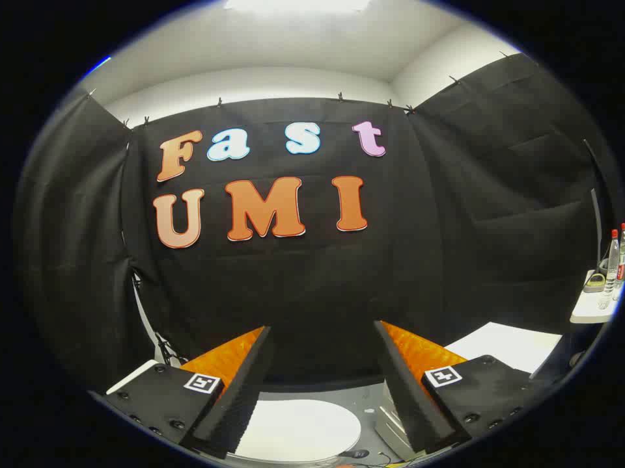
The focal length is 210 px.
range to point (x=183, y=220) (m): 1.04
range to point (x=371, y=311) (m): 1.08
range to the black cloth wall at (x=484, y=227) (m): 0.89
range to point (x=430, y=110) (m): 1.14
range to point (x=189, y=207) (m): 1.04
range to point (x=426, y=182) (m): 1.19
